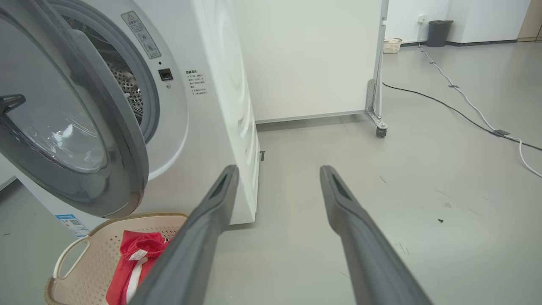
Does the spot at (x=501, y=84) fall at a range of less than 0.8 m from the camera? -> No.
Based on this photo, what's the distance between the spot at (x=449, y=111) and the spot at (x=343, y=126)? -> 0.589 m.
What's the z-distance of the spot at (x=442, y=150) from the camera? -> 0.852 m.
